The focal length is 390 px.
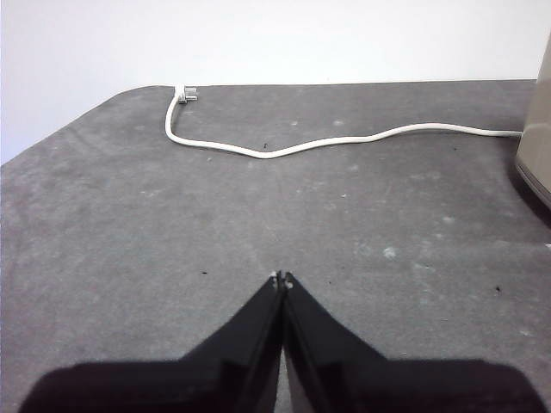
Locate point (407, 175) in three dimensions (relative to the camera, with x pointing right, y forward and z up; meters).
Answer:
(0.137, 0.426, 0.034)

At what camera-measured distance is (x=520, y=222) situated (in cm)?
34.4

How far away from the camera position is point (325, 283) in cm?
29.5

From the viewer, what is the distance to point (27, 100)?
2.566ft

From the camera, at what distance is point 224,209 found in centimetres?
39.0

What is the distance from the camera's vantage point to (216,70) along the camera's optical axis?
74.5cm

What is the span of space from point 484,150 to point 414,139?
0.08 metres

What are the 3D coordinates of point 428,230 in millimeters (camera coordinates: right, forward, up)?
(128, 342, -20)

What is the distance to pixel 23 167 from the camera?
1.647 ft

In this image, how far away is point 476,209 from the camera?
1.196 ft

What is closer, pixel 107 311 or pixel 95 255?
pixel 107 311

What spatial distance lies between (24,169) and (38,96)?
366 millimetres

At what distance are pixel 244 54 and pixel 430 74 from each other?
0.34 m

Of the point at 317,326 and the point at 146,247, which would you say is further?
the point at 146,247

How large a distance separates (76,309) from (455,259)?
0.29 meters

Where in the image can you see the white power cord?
[326,143]

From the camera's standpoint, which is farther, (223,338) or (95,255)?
(95,255)

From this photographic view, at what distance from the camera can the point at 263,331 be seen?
91mm
